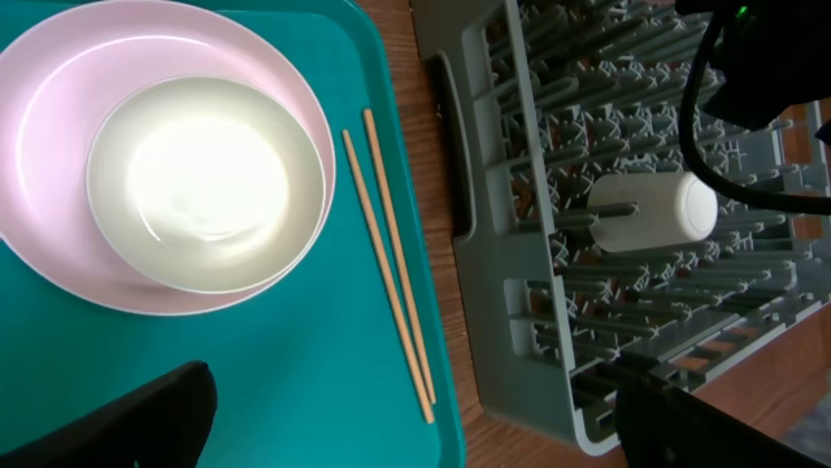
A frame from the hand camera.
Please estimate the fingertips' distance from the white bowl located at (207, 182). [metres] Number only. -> 0.226
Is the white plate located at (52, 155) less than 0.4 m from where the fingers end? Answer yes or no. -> yes
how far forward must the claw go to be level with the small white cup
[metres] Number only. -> 0.248
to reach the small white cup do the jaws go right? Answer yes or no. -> yes
